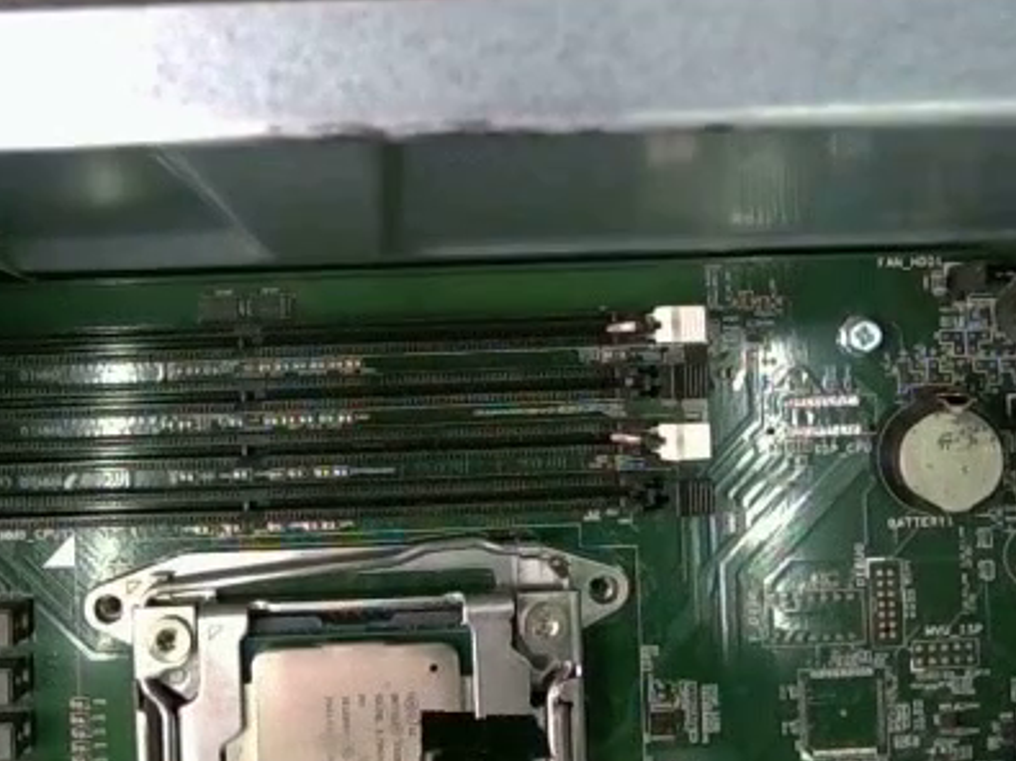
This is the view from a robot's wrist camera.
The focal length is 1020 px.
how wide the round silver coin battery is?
Around 23 mm, I'd say.
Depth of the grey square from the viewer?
It's 185 mm away.
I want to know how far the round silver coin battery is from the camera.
It's roughly 191 mm from the lens.
